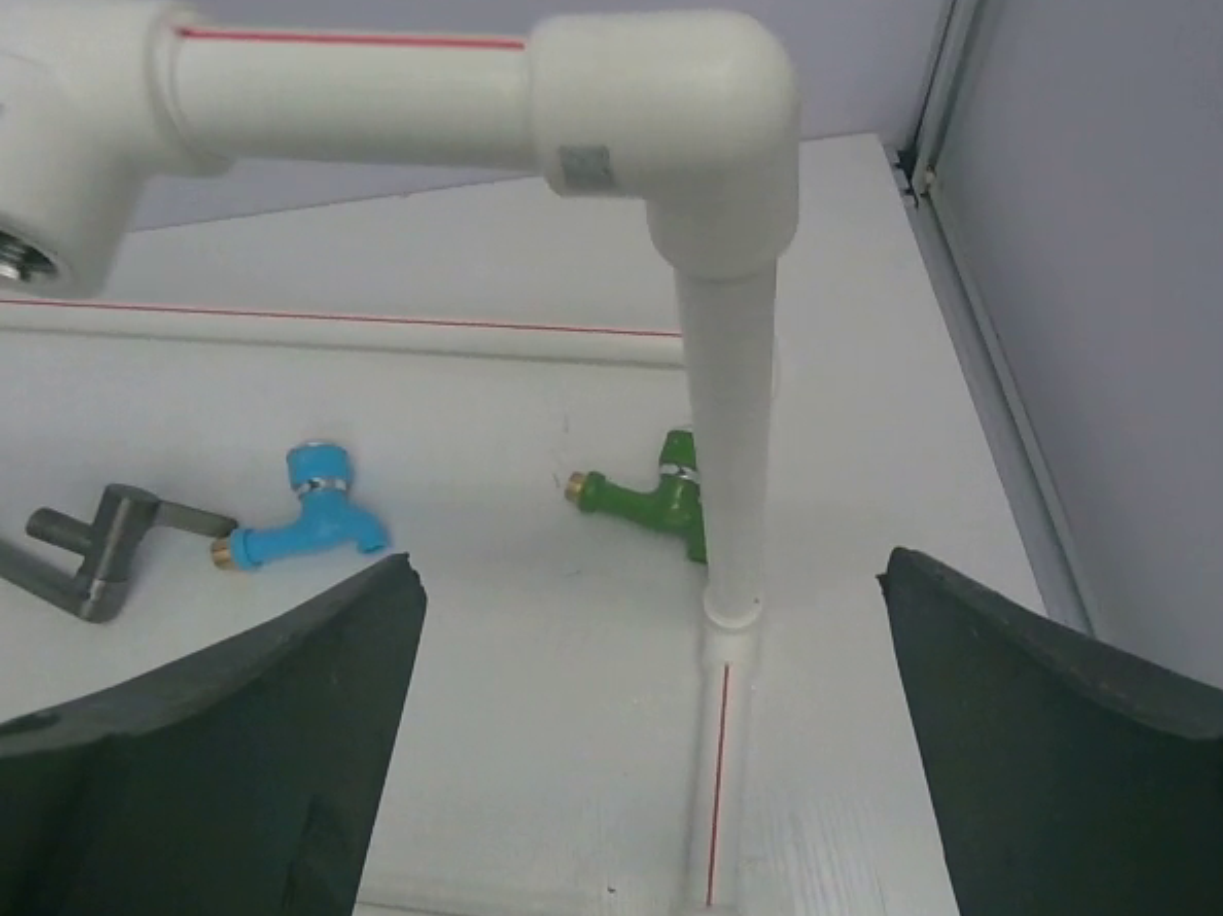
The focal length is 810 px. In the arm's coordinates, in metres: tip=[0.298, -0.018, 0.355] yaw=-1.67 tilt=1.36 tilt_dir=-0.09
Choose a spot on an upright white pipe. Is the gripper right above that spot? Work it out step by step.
Upright white pipe: pixel (731, 381)
Spot straight below the gripper: (692, 785)
Gap right in the picture ≈ 0.019 m
Gap up in the picture ≈ 0.073 m
Picture right, in the arm's axes = (cos(yaw), sin(yaw)) = (cos(-1.67), sin(-1.67)) = (-0.099, -0.995)
Picture up, in the arm's axes = (-sin(yaw), cos(yaw)) = (0.995, -0.099)
Move = gap right × picture right + gap up × picture up = 0.019 × (-0.099, -0.995) + 0.073 × (0.995, -0.099) = (0.071, -0.026) m
New position = tip + move = (0.298, -0.018) + (0.071, -0.026) = (0.369, -0.044) m
Distance to move = √(0.071² + (-0.026)²) = 0.076 m
Lined up (within 0.02 m)? 0.076 ≥ 0.02, so no
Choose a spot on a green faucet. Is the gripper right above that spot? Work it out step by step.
Green faucet: pixel (645, 497)
Spot straight below the gripper: (692, 785)
Gap right in the picture ≈ -0.026 m
Gap up in the picture ≈ 0.171 m
Picture right, in the arm's axes = (cos(yaw), sin(yaw)) = (cos(-1.67), sin(-1.67)) = (-0.099, -0.995)
Picture up, in the arm's axes = (-sin(yaw), cos(yaw)) = (0.995, -0.099)
Move = gap right × picture right + gap up × picture up = -0.026 × (-0.099, -0.995) + 0.171 × (0.995, -0.099) = (0.173, 0.009) m
New position = tip + move = (0.298, -0.018) + (0.173, 0.009) = (0.471, -0.009) m
Distance to move = √(0.173² + 0.009²) = 0.173 m
Lined up (within 0.02 m)? 0.173 ≥ 0.02, so no
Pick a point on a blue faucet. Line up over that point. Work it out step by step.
Blue faucet: pixel (309, 521)
Spot straight below the gripper: (692, 785)
Gap right in the picture ≈ -0.244 m
Gap up in the picture ≈ 0.158 m
Picture right, in the arm's axes = (cos(yaw), sin(yaw)) = (cos(-1.67), sin(-1.67)) = (-0.099, -0.995)
Picture up, in the arm's axes = (-sin(yaw), cos(yaw)) = (0.995, -0.099)
Move = gap right × picture right + gap up × picture up = -0.244 × (-0.099, -0.995) + 0.158 × (0.995, -0.099) = (0.181, 0.227) m
New position = tip + move = (0.298, -0.018) + (0.181, 0.227) = (0.479, 0.209) m
Distance to move = √(0.181² + 0.227²) = 0.290 m
Lined up to begin with (within 0.02 m)? 0.290 ≥ 0.02, so no
